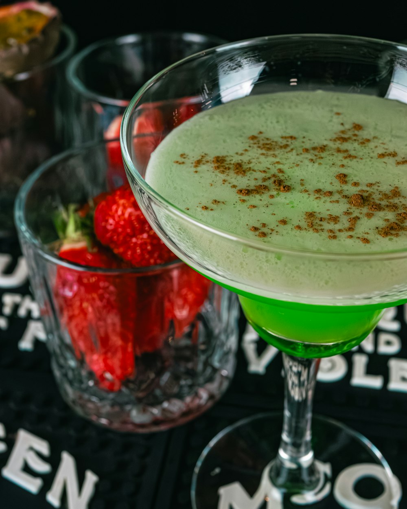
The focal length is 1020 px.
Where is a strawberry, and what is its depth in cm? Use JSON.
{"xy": [97, 309], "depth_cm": 33.7}
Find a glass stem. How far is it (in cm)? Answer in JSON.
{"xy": [296, 427], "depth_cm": 35.0}
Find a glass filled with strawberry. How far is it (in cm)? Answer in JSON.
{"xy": [120, 299], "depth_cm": 33.3}
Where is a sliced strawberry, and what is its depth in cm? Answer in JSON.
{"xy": [128, 230], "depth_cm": 33.5}
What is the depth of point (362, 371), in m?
0.373
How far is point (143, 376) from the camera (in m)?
0.352
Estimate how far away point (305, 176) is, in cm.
28.7
